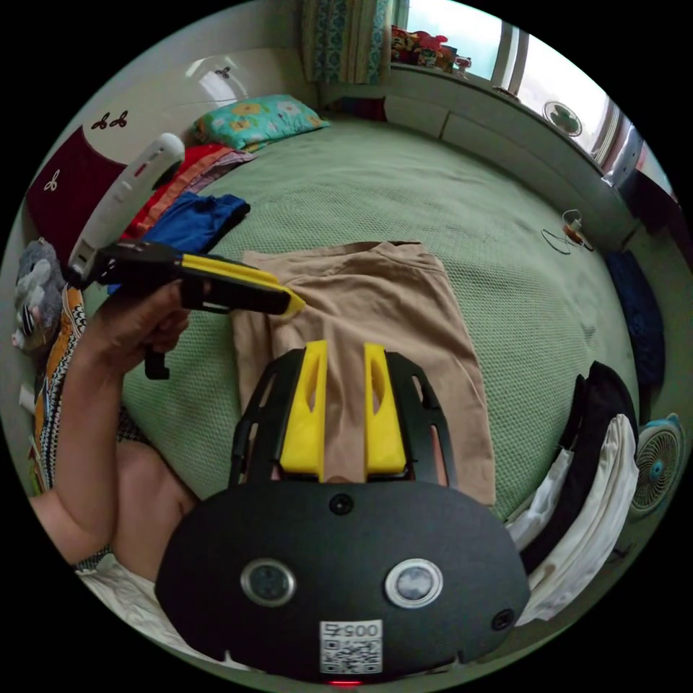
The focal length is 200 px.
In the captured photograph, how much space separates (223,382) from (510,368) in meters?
0.393

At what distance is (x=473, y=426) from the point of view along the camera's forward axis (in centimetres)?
20.8

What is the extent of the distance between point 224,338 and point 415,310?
0.257 meters

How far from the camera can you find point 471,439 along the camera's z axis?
0.204 meters

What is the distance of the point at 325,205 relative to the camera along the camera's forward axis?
333 mm

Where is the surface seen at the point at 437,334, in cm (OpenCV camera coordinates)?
(11.2, -2.2, 24.2)

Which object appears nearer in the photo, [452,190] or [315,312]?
[315,312]

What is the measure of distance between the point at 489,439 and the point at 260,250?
1.406ft

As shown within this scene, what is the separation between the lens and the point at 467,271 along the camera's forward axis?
0.948 ft

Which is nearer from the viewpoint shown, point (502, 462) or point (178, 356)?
point (502, 462)

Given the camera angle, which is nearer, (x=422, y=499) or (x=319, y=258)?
(x=422, y=499)

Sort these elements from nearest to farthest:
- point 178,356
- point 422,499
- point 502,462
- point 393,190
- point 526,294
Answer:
point 422,499, point 502,462, point 178,356, point 526,294, point 393,190

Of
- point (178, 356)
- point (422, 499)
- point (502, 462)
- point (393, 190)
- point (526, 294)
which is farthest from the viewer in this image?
point (393, 190)

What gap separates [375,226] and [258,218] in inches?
8.79

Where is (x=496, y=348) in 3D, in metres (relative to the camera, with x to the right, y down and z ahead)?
(0.212, -0.006, 0.246)

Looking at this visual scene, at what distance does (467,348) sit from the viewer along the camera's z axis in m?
0.230

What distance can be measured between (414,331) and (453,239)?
0.230 meters

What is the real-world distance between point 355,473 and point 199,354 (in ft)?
0.846

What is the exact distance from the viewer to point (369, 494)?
47 mm

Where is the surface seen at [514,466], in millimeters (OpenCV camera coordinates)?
(220, 152, 188)

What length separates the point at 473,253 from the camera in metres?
0.307

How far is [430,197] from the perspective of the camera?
14.70 inches

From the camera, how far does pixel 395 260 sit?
252 mm
